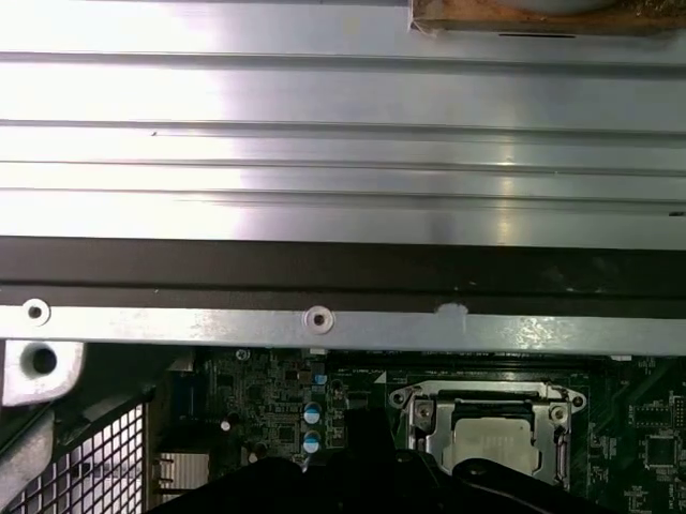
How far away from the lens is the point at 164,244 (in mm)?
73

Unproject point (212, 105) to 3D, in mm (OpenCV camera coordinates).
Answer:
(-75, -91, 247)

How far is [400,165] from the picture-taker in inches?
9.97

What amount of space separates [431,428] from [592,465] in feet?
0.289

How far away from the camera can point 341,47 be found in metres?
0.246

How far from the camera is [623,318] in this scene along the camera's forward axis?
7.3 cm

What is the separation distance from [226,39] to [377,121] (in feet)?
0.329

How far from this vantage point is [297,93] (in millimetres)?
248

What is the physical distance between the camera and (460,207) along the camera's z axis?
0.838ft

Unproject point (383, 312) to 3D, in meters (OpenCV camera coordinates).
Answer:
(0.007, 0.009, 0.073)

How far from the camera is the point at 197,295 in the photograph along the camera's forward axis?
74 mm

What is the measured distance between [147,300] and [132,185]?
0.200 m

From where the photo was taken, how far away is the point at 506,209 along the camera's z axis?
10.02 inches

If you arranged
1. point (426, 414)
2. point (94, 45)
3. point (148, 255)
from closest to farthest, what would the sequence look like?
point (148, 255), point (426, 414), point (94, 45)

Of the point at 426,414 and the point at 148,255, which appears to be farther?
the point at 426,414

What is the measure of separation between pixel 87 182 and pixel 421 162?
7.74 inches

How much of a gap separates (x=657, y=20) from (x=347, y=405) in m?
0.273

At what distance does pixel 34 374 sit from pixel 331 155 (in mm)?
201

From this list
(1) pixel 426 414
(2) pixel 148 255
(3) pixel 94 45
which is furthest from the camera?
(3) pixel 94 45

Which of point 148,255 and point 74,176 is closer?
point 148,255

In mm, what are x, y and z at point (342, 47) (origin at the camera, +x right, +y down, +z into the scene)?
(1, -125, 246)

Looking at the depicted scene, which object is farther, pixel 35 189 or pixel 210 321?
pixel 35 189

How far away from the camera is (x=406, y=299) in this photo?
0.241 feet
